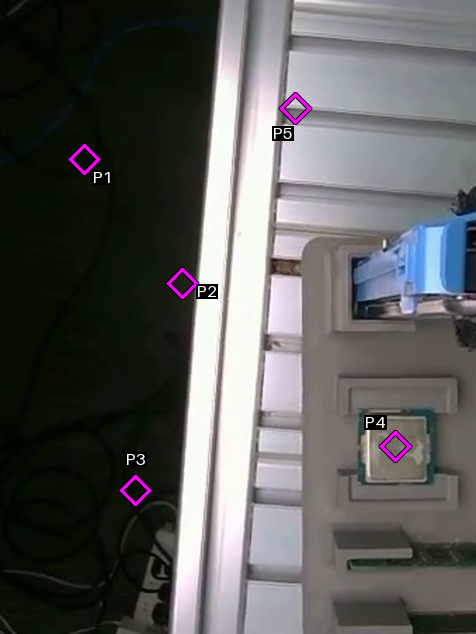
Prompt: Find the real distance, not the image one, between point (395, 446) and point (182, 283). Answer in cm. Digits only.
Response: 88.1

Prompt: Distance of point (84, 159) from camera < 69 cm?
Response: No

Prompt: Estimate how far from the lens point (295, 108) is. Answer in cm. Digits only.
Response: 28.9

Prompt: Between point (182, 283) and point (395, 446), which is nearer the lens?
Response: point (395, 446)

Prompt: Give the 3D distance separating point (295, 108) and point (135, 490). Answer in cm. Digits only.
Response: 98.0

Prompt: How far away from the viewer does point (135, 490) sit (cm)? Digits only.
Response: 112.6

